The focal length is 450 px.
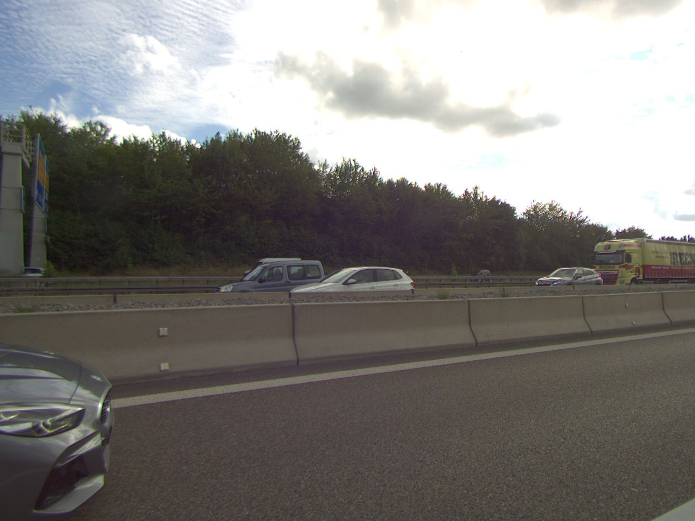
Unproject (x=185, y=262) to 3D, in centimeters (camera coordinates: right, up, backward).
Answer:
(-1633, -18, -4539)

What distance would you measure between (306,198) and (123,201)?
2028cm

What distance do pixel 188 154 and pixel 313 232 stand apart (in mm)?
17188

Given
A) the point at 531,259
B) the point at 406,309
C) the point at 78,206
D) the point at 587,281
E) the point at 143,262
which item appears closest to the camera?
the point at 406,309

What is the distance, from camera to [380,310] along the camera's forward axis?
7.36 metres

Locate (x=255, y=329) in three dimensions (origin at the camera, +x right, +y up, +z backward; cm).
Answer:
(-129, -93, -628)

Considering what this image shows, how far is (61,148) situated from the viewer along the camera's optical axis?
4524 cm

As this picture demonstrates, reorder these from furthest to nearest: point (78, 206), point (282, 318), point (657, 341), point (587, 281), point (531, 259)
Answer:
point (531, 259) > point (78, 206) > point (587, 281) > point (657, 341) > point (282, 318)

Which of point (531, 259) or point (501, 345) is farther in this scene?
point (531, 259)

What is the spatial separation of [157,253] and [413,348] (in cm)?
4178

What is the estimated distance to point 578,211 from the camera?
259 ft

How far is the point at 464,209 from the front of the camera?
65.4 m

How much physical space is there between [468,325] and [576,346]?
183 cm

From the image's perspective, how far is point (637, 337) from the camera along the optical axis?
347 inches

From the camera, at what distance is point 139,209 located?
156 feet

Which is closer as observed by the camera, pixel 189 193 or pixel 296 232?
pixel 189 193

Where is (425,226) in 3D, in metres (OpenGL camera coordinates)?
(11.16, 4.72, -63.81)

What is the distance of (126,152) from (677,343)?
46353mm

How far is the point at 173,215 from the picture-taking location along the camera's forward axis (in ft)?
158

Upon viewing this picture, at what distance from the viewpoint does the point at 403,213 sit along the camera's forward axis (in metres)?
63.3

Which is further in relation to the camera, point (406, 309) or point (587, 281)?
point (587, 281)

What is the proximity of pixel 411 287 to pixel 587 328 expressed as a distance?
13.9 ft

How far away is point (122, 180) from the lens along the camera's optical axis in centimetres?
4477
